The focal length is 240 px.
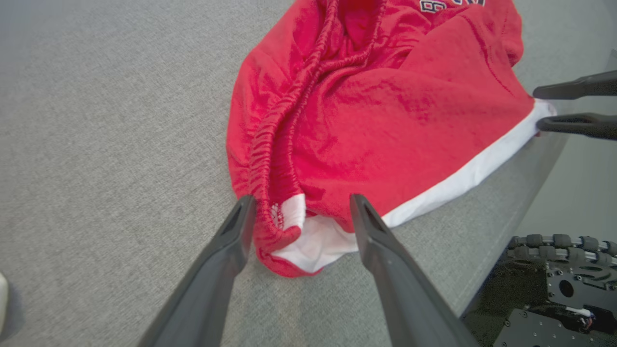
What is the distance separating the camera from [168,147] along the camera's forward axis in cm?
15.0

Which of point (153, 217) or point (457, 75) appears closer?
point (153, 217)

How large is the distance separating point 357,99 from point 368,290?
11.6 centimetres

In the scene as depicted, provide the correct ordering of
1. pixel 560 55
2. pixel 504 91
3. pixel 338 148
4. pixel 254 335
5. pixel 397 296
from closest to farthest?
pixel 397 296
pixel 254 335
pixel 338 148
pixel 504 91
pixel 560 55

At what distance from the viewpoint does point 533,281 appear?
0.349m

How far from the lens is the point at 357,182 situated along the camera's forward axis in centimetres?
14.1

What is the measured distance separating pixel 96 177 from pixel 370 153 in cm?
16.8

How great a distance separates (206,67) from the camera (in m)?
0.179

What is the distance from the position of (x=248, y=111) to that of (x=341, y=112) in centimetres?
6.0

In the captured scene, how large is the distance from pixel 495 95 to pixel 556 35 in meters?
0.196

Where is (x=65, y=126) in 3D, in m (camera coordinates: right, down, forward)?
(-0.161, -0.027, 0.153)

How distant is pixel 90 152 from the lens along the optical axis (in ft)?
0.477

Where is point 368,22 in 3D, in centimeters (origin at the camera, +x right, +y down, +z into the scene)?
(4.3, -10.1, 16.5)

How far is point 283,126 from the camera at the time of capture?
0.401 feet

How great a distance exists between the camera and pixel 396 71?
154 mm

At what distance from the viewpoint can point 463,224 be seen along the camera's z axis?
164 millimetres

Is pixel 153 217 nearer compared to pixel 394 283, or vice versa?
pixel 394 283

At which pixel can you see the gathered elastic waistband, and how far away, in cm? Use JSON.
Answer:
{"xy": [274, 140], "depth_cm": 12.0}
